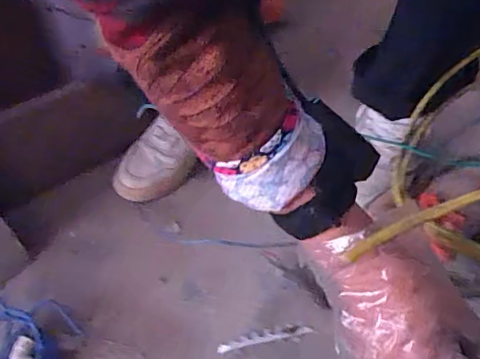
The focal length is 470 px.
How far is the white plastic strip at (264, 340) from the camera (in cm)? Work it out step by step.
Edges: (216, 348), (310, 327)
Real size ≈ 10.0 cm
Size in the image = √((310 − 216)² + (348 − 327)²) = 96 px
Distance from the camera = focal length × real size ÷ size in the image = 470 × 10.0 ÷ 96 = 49.0 cm
